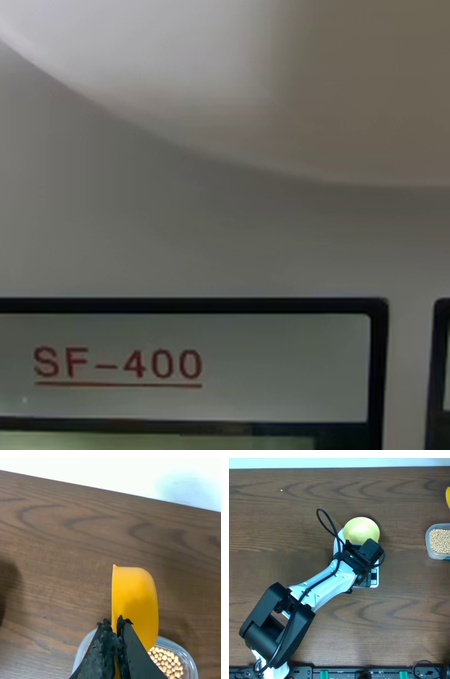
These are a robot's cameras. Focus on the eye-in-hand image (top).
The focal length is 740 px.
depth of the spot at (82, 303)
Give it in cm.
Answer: 9.3cm
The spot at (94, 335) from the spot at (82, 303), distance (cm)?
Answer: 0.4cm
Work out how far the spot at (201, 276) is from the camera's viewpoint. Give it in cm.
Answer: 9.1cm
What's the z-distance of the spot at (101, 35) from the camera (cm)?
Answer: 7.8cm
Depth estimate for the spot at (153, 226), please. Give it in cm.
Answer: 9.0cm
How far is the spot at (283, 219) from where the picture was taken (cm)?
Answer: 8.9cm
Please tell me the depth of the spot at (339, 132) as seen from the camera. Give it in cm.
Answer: 7.7cm
